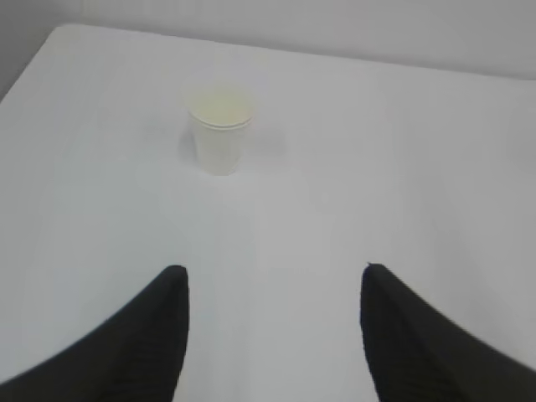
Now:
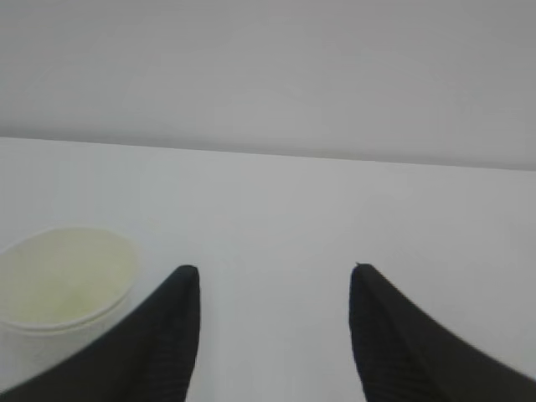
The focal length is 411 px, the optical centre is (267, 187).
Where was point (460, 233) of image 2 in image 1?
[459, 117]
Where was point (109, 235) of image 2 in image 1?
[239, 90]
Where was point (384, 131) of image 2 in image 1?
[424, 38]
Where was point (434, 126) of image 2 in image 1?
[465, 35]
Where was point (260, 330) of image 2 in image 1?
[312, 154]
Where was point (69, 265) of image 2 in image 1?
[220, 103]
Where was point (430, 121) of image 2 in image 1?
[462, 31]
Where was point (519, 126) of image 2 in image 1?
out of view
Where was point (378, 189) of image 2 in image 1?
[409, 83]
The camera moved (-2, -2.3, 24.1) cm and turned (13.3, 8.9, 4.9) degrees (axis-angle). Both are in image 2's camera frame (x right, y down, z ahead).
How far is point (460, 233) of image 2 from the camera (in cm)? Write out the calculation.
Match in image 1: (459, 117)
Lens distortion: small
Without the rotation = (459, 117) rotated by (-13.3, -8.9, -4.9) degrees = (381, 202)
Shift in x = 381 - 460 = -79 px
Pixels from centre = 381 - 267 = 114 px
Depth = (focal length × move right - pixels from centre × move ahead) / shift = (411 × (-2) - 114 × 24.1) / (-79) = (-822 - 2747.4) / (-79) = -3569.4 / (-79) = 45.2 cm
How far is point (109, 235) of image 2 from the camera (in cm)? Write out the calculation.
Match in image 1: (239, 90)
Lens distortion: small
Without the rotation = (239, 90) rotated by (-13.3, -8.9, -4.9) degrees = (171, 192)
Shift in x = 171 - 109 = 62 px
Pixels from centre = 171 - 267 = -96 px
Depth = (focal length × move right - pixels from centre × move ahead) / shift = (411 × (-2) - (-96) × 24.1) / 62 = (-822 - (-2313.6)) / 62 = 1491.6 / 62 = 24.1 cm
